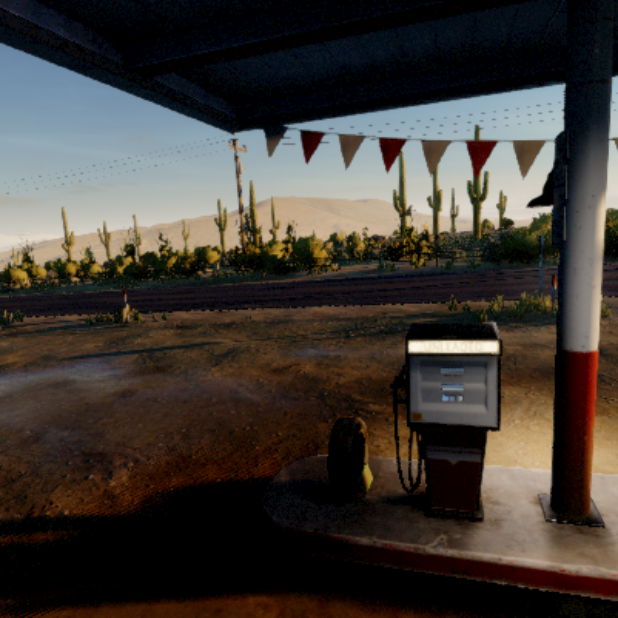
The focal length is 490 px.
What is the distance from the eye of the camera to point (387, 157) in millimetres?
6121

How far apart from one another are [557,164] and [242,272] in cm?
2623

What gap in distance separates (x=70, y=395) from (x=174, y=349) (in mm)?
3157

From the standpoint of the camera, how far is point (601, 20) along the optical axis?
11.2 feet

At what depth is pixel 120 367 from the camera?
10.4 m

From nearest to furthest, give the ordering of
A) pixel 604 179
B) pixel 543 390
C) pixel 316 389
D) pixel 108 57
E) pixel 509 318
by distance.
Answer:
pixel 604 179 → pixel 108 57 → pixel 543 390 → pixel 316 389 → pixel 509 318

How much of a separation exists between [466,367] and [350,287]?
16.1m

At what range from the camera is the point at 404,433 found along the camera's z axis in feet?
20.3

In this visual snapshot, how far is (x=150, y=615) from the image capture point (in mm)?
3361

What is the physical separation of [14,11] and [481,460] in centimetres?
459

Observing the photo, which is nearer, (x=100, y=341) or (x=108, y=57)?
(x=108, y=57)

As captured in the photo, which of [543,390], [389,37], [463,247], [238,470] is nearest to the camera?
[389,37]

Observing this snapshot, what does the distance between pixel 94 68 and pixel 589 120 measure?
3.72 metres

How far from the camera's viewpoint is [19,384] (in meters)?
9.66

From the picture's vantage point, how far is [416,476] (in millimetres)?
4412

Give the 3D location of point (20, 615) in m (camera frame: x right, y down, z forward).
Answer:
(-2.11, 2.25, 3.41)

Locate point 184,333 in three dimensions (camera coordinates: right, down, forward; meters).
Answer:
(-3.45, 0.71, 13.39)

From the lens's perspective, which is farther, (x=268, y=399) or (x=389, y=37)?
(x=268, y=399)

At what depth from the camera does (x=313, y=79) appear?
19.0 feet

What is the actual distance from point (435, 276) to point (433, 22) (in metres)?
17.5

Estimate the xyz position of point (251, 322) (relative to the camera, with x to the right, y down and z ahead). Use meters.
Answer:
(-1.64, 0.43, 13.92)

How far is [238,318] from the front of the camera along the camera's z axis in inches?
583

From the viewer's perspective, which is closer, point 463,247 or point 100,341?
point 100,341
